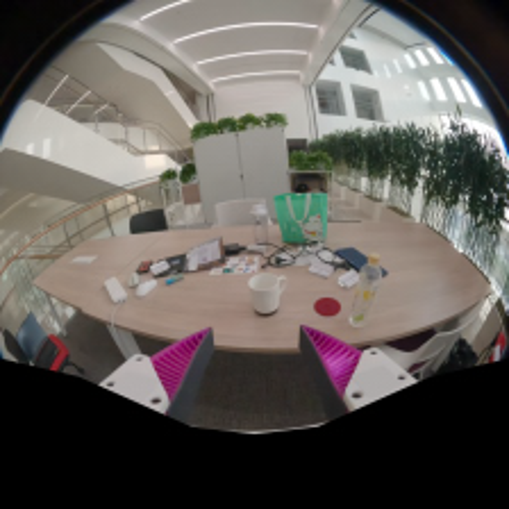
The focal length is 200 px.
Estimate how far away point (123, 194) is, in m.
3.694
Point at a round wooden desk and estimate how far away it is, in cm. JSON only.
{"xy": [228, 314], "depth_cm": 62.2}
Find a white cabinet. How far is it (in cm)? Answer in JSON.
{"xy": [242, 167], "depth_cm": 306.2}
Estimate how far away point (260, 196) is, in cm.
323.9
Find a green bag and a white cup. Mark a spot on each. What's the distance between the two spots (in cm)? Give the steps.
Green bag: at (303, 217), depth: about 96.3 cm
White cup: at (269, 294), depth: about 56.1 cm
Offset in the image plane: about 36.0 cm
Depth offset = 96.3 - 56.1 = 40.2 cm
Total distance = sqrt(offset in the image plane^2 + depth offset^2) = sqrt(36.0^2 + 40.2^2) = 54.0 cm
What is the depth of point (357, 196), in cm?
369.3
